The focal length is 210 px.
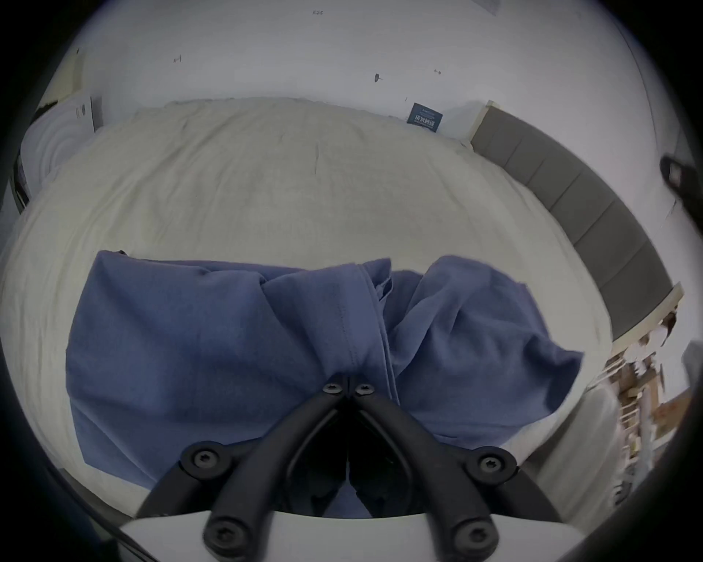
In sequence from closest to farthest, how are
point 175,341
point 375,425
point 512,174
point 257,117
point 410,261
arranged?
point 375,425 → point 175,341 → point 410,261 → point 257,117 → point 512,174

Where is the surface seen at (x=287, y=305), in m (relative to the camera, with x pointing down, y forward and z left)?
(0.014, 0.122, 0.039)

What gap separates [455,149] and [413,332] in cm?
78.2

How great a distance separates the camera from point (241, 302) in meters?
0.115

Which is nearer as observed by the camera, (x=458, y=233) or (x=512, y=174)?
(x=458, y=233)

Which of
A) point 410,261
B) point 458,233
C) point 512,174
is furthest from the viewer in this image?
point 512,174

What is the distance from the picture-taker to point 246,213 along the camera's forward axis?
0.572 ft

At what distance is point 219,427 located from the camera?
0.086 metres

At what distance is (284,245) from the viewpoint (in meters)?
0.168

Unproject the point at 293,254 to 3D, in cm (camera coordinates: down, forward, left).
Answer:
(-2.3, 16.6, 4.8)

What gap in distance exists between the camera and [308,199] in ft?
0.681

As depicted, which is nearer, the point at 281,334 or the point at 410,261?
the point at 281,334

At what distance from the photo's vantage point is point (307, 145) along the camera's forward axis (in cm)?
28.3

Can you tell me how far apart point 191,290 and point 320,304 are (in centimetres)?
8.6

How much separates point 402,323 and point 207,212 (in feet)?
0.648

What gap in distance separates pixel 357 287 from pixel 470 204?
33.1cm

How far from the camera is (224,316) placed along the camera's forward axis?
0.108 m

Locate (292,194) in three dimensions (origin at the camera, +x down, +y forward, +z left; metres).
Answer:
(-0.094, 0.205, 0.064)

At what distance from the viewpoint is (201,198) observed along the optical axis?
168 mm

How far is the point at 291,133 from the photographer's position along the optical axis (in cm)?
30.2

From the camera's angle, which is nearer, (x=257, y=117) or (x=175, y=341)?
(x=175, y=341)

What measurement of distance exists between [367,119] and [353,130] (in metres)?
0.248

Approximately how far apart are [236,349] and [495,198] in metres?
0.565
